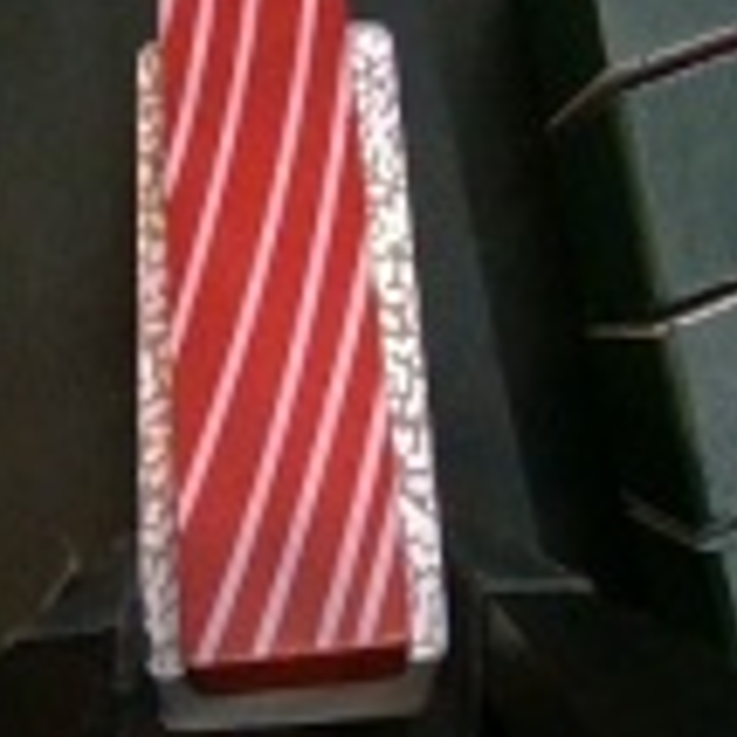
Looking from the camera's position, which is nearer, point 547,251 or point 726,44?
point 726,44

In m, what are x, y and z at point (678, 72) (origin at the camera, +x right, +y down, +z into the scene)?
(0.041, -0.029, 0.151)

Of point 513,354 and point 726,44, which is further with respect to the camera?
point 513,354

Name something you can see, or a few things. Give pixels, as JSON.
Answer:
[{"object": "salmon sushi", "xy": [285, 299]}]

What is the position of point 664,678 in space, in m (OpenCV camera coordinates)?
(0.026, 0.021, 0.099)

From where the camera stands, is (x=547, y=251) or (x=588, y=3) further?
(x=547, y=251)

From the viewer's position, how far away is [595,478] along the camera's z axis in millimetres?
188

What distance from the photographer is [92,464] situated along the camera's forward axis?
18.1 cm

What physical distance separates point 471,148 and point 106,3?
65 millimetres

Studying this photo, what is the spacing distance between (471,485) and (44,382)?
7.4 centimetres

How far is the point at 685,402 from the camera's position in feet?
0.490

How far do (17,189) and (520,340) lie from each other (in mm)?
88

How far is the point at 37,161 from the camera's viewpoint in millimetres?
183

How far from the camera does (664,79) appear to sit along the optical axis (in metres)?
0.151

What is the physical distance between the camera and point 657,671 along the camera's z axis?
0.101m

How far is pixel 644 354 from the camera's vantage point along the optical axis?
0.156m

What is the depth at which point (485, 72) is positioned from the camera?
0.189 meters

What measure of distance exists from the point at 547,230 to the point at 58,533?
0.092 m
